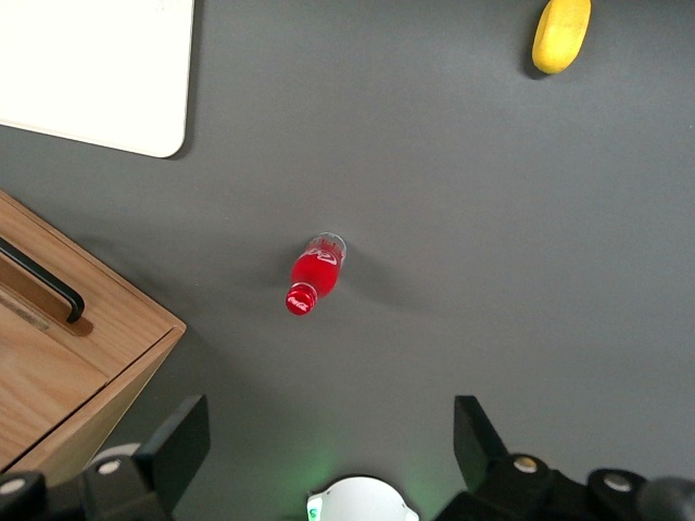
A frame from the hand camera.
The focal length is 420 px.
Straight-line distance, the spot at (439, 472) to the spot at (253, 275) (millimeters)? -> 443
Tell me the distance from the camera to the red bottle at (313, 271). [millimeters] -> 453
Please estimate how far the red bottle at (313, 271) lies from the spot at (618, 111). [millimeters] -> 417
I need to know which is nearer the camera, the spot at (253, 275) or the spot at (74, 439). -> spot at (74, 439)
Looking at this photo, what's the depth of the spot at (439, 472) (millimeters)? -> 685
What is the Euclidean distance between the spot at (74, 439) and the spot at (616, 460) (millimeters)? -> 749
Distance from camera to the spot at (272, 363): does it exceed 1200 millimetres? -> No
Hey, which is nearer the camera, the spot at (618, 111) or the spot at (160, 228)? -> spot at (618, 111)
